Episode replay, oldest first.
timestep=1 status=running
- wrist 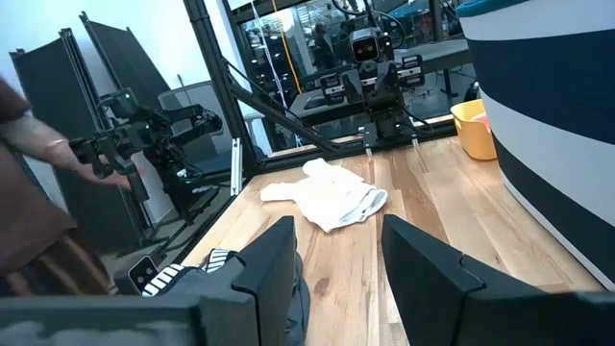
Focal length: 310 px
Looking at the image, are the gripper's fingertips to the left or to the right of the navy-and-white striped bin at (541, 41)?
left

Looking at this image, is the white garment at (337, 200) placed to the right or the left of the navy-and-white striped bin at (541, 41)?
left

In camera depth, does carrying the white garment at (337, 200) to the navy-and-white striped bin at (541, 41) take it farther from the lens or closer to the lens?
closer

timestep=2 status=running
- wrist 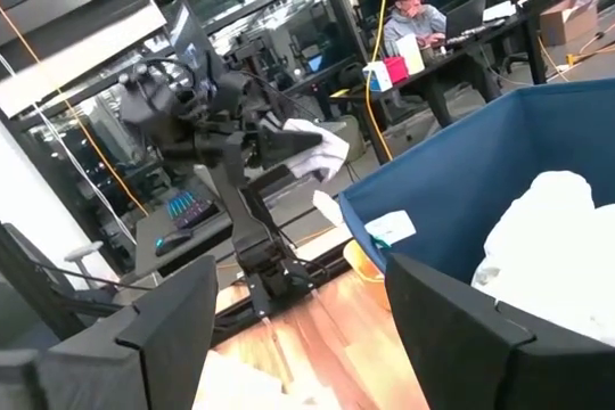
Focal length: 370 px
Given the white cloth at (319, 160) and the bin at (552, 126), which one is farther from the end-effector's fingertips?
the bin

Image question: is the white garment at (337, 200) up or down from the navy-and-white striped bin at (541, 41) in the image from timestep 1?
down

